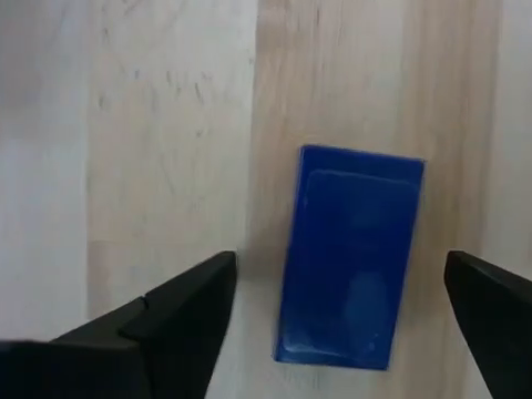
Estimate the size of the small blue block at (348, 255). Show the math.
Physical size ≈ 6.0 cm
Edge pixels: (334, 365), (363, 152)
Size in pixels = √((363 − 334)² + (365 − 152)²) = 215 px
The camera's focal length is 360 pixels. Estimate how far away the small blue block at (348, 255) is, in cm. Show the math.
Distance from the camera = focal length × physical size ÷ size in pixels = 360 × 6.0 ÷ 215 = 10.0 cm
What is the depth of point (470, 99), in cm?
11.3
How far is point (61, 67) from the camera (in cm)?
9.8
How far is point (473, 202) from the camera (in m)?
0.117
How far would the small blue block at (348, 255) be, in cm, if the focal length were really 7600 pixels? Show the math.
Distance from the camera = focal length × physical size ÷ size in pixels = 7600 × 6.0 ÷ 215 = 212.1 cm
